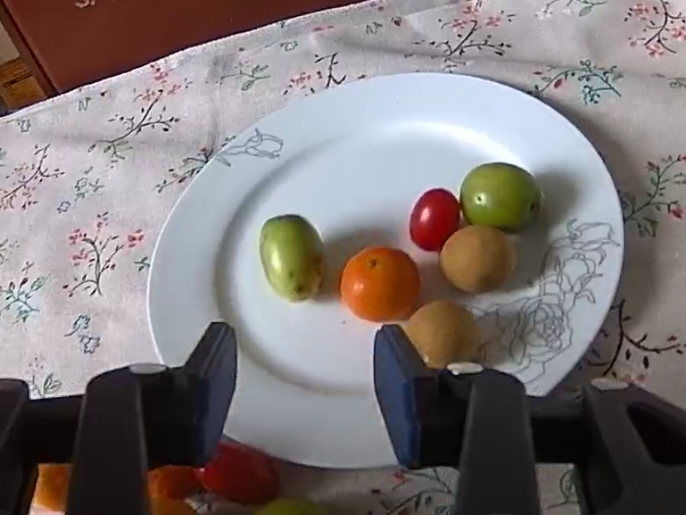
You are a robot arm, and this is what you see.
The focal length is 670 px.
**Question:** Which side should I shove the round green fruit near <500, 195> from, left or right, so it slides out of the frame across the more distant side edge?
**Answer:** right

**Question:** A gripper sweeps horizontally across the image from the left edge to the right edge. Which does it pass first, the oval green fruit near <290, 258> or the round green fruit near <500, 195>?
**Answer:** the oval green fruit

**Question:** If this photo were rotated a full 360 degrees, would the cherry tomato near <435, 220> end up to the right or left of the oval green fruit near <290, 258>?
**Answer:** right

